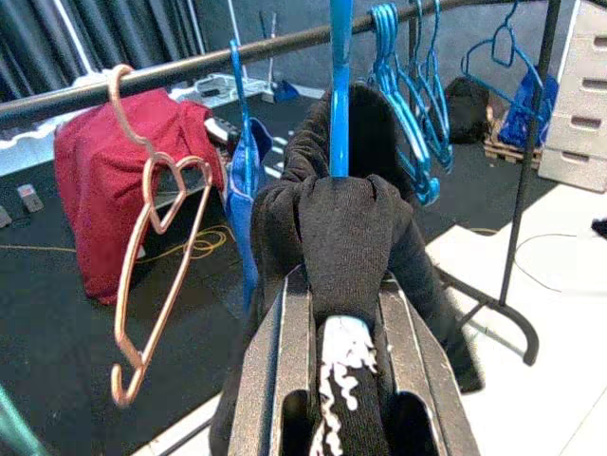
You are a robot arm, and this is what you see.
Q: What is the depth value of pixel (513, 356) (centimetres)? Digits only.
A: 99.5
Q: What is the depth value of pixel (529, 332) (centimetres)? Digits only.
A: 95.0
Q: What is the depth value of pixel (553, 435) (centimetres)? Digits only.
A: 82.4
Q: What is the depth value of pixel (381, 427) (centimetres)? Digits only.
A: 6.7
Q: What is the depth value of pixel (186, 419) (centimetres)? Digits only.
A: 89.9
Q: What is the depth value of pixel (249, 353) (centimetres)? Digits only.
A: 7.3
